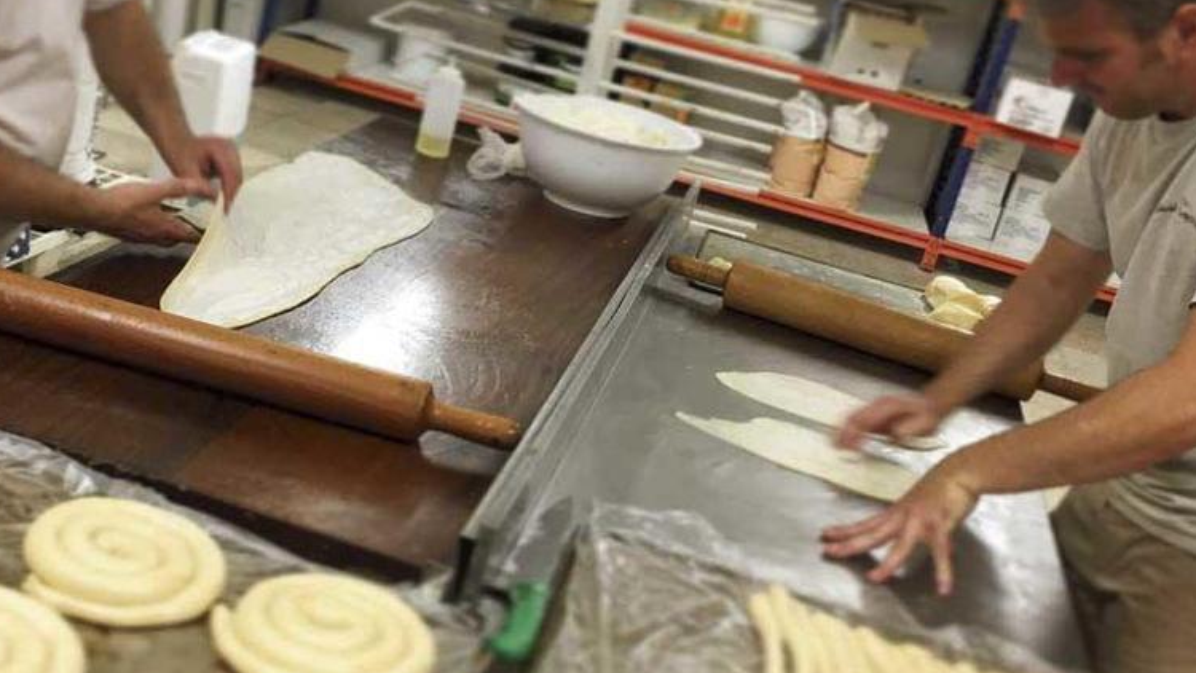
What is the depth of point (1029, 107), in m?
4.18
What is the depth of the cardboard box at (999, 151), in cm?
437.5
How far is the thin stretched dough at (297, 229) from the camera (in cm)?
174.5
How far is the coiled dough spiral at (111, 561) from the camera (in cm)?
94.8
